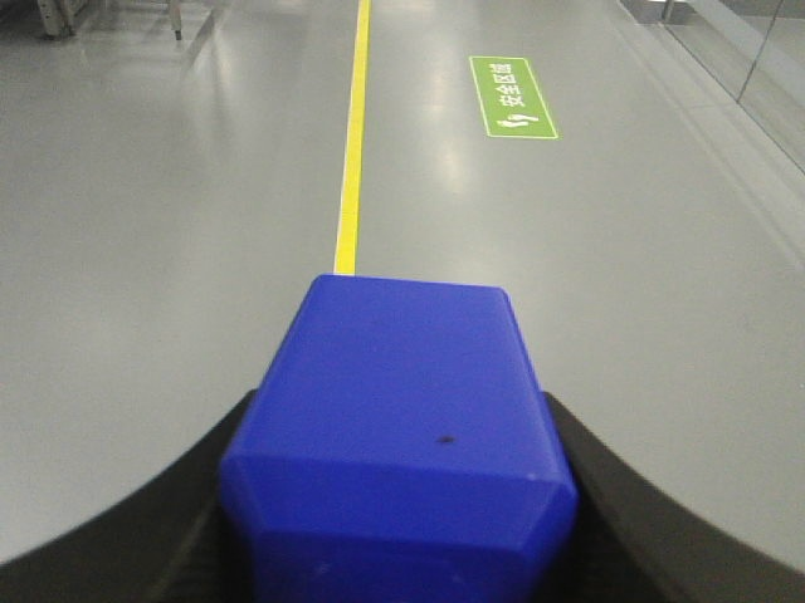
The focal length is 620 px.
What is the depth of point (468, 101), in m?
2.548
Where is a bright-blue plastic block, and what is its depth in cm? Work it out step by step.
Location: (395, 471)
Opposite edges: (234, 439), (557, 439)
Apparent size = 557 - 234 = 323 px
Actual size ≈ 4.8 cm
Distance from the camera = focal length · actual size / apparent size = 620 · 4.8 / 323 = 9.2 cm
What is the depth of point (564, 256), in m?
1.794
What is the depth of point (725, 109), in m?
2.618
